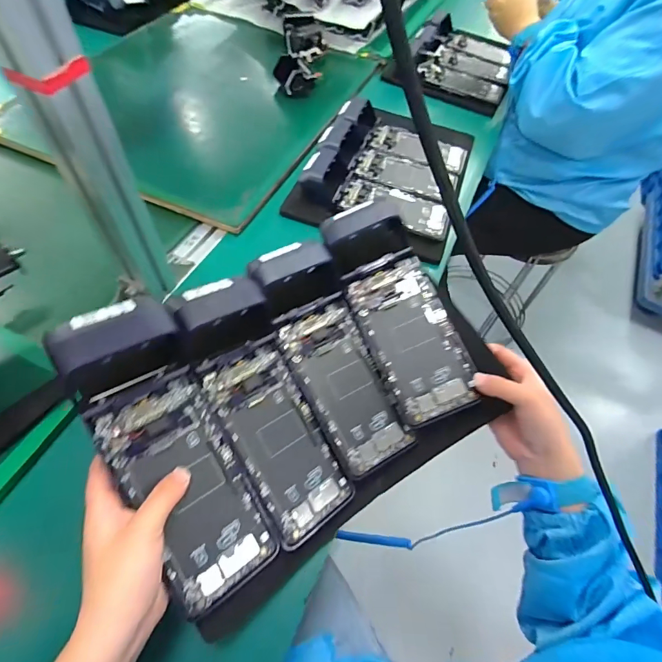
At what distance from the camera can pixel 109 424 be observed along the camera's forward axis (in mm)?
279

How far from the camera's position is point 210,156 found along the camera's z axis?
1638mm

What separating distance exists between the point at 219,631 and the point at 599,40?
0.93 m

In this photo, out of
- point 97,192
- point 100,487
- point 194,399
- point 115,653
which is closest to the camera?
point 115,653

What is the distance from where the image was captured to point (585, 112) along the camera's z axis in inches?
27.46

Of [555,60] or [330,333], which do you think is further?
[555,60]

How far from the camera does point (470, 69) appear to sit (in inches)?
33.10

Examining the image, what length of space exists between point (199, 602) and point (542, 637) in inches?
10.55

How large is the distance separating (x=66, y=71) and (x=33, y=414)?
29.9 centimetres

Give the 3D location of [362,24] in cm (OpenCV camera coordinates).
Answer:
(6.6, -64.4, 81.7)

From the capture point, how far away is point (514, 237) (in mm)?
1096

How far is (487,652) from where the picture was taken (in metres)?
0.89

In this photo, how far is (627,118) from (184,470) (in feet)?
2.90

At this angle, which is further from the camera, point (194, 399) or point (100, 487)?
point (194, 399)

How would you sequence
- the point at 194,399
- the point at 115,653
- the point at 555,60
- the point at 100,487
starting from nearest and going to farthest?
the point at 115,653, the point at 100,487, the point at 194,399, the point at 555,60

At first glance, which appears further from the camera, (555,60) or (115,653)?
(555,60)

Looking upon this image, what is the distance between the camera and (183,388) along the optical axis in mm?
308

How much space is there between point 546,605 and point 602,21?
853mm

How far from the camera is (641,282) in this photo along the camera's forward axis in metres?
1.61

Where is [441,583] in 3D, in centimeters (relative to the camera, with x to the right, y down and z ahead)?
(26.9, 61.7, 94.9)

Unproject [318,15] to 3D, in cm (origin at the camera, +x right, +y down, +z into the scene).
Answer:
(-2.6, -66.1, 81.2)

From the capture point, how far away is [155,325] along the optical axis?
0.28 meters

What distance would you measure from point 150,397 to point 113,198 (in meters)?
0.19
